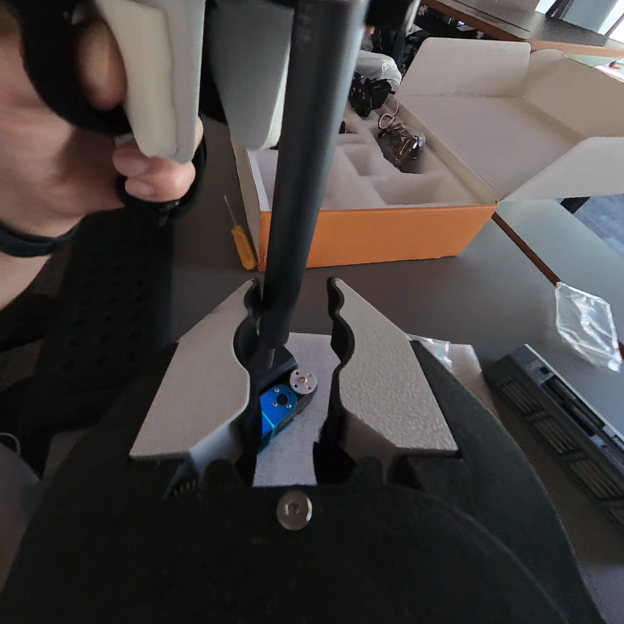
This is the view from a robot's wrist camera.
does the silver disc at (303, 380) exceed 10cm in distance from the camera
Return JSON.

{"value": true}

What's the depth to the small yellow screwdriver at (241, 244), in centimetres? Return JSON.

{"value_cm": 34.8}

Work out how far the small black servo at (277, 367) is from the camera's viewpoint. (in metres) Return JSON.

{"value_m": 0.224}

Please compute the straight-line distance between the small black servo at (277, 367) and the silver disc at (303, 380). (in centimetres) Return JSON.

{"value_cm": 2.3}

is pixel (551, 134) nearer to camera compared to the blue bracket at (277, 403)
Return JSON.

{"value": false}

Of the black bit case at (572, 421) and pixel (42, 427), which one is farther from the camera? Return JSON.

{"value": "black bit case at (572, 421)"}

